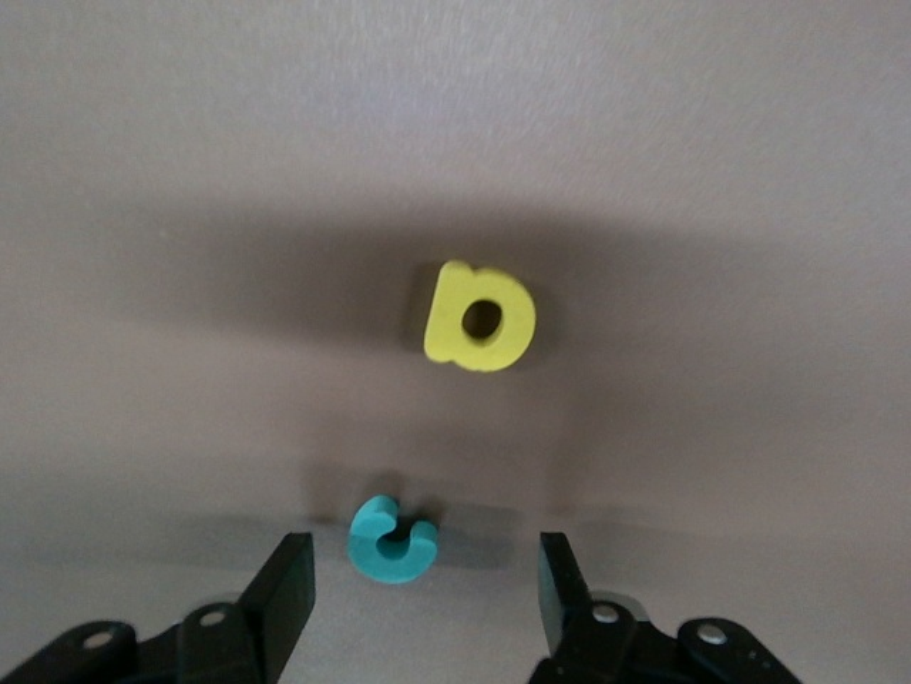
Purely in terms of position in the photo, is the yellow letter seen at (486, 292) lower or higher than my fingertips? higher
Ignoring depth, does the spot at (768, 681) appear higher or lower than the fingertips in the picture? lower
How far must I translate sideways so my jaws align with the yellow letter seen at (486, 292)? 1.7 centimetres right
